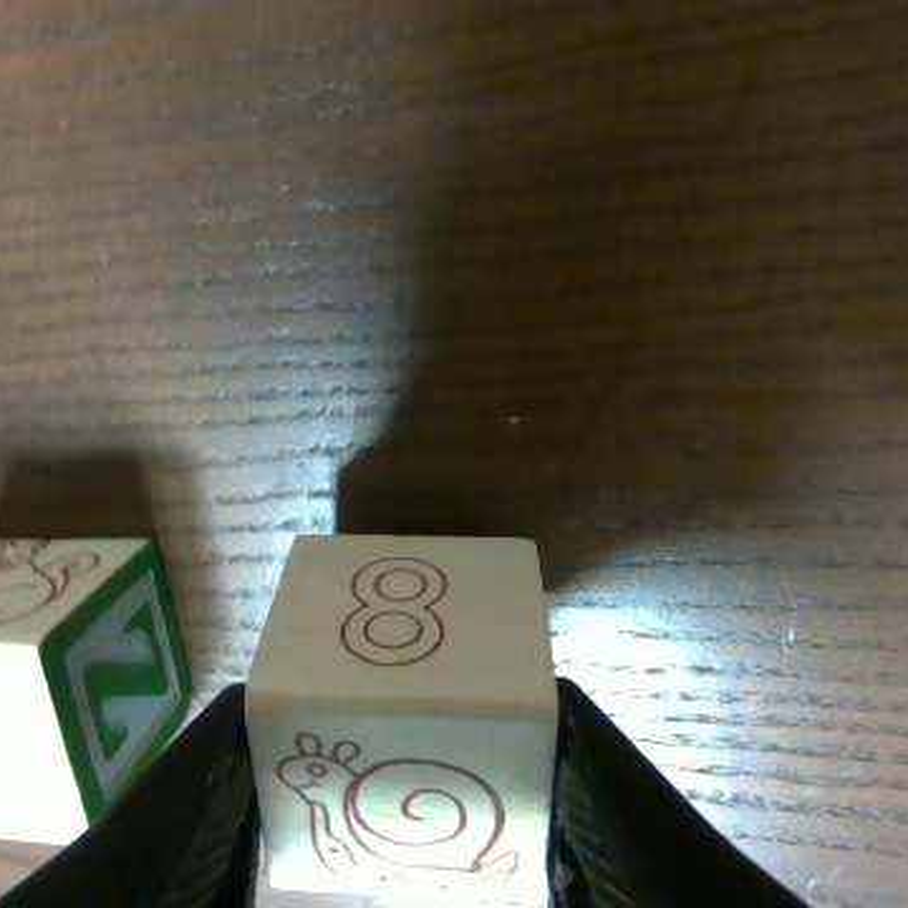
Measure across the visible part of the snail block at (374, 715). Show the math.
True size ≈ 2.9 cm
Edges: (247, 711), (555, 723)
Size in pixels = √((555 - 247)² + (723 - 711)²) = 308 px
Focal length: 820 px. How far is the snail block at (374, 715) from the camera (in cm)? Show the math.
Distance from the camera = focal length × true size / size in pixels = 820 × 2.9 / 308 = 7.7 cm
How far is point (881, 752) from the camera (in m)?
0.107
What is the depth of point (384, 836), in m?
0.084
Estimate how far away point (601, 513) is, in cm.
10.5
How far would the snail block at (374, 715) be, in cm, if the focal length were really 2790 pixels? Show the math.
Distance from the camera = focal length × true size / size in pixels = 2790 × 2.9 / 308 = 26.3 cm
